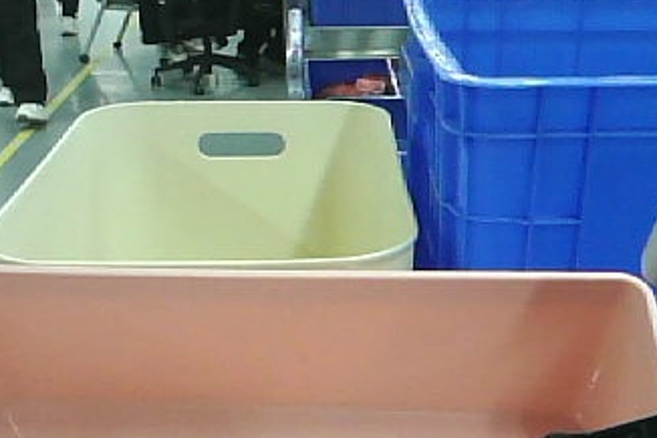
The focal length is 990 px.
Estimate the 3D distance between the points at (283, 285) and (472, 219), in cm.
16.7
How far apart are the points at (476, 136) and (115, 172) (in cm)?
41.9
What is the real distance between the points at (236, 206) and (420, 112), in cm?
30.0
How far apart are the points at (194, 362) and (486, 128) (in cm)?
20.3
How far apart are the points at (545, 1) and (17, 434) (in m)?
0.55
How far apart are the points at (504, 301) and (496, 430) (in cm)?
8.5
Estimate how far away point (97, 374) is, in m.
0.48
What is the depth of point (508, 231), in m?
0.56
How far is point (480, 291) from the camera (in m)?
0.44
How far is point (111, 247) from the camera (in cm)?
86.3
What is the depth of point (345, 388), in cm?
49.5
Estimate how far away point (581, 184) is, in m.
0.55
